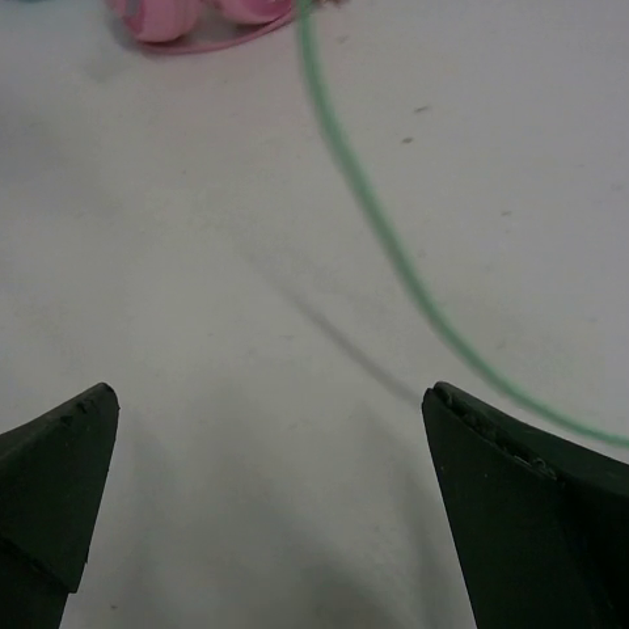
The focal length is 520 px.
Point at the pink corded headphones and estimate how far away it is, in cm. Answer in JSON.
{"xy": [157, 22], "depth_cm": 32.8}
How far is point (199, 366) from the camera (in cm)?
22.9
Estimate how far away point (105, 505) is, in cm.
20.2
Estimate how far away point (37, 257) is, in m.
0.275
